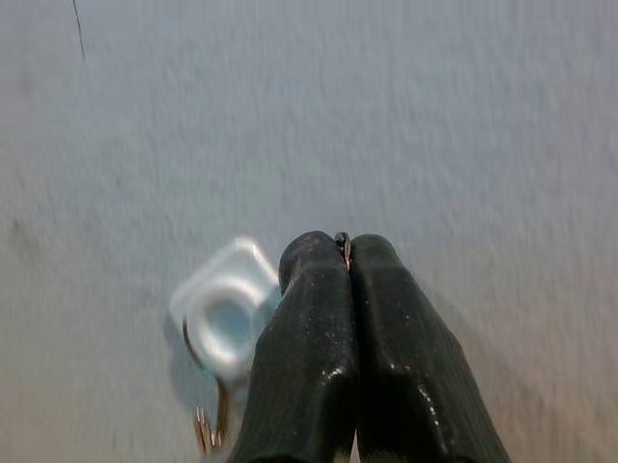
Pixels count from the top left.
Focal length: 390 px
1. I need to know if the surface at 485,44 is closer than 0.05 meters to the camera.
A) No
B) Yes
A
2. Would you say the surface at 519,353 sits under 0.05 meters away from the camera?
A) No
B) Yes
A
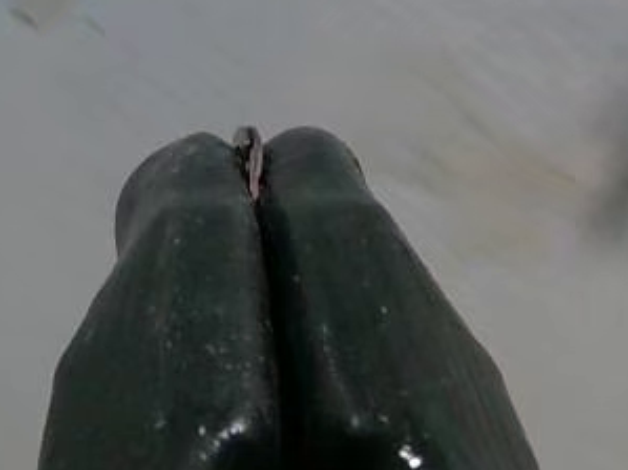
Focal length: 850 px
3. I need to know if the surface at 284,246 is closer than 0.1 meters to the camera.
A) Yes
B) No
A
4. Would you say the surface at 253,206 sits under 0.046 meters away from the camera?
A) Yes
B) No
B
